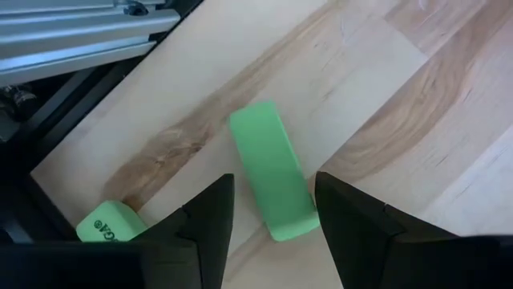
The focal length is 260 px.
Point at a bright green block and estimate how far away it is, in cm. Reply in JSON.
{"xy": [271, 170], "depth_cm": 10.0}
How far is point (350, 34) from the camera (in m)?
0.119
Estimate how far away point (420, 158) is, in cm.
11.1
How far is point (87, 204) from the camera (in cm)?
12.4
